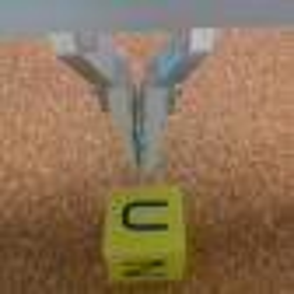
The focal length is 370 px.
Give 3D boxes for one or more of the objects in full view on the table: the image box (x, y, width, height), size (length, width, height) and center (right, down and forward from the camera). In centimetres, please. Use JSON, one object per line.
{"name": "yellow letter cube", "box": [105, 186, 81, 98], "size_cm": [3.5, 3.1, 4.3], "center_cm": [-0.1, 4.3, 17.6]}

